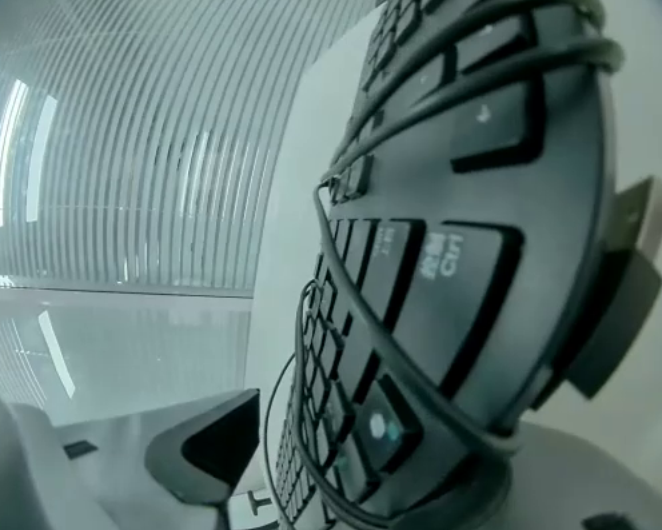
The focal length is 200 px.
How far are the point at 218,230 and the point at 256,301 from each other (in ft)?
0.512

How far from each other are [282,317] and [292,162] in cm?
21.3

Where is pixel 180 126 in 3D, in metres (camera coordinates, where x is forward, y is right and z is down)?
(0.271, -0.257, -0.251)

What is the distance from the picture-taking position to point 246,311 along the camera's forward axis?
0.414m

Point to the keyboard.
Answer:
[427,278]

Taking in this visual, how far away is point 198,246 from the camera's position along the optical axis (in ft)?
1.124

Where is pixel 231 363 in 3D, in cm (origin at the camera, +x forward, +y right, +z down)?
(42.5, -24.4, 23.8)

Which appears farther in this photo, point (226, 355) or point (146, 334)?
point (226, 355)

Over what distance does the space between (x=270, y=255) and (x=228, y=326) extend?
22.1cm

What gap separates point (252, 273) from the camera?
0.410 m

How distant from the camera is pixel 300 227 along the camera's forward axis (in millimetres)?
224

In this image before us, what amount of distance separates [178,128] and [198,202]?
0.456 feet

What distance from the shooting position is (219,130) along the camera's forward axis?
30.6 centimetres

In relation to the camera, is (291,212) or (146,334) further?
(146,334)

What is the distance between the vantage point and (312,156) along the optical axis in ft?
0.705

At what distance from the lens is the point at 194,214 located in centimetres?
32.6

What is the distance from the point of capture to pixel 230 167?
0.336 metres
